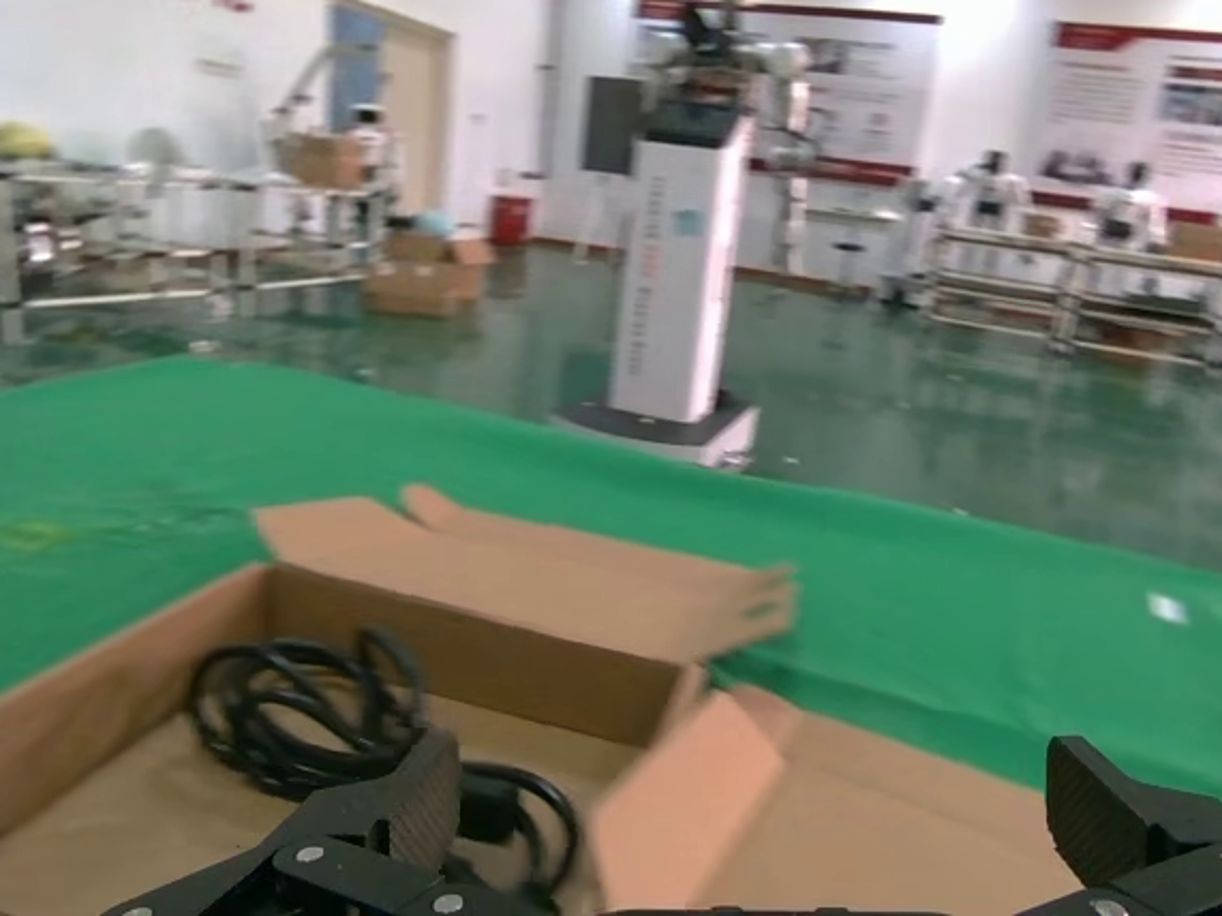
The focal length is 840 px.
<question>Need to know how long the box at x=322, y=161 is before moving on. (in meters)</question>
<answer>0.5 m</answer>
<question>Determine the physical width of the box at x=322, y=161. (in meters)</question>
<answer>0.3 m</answer>
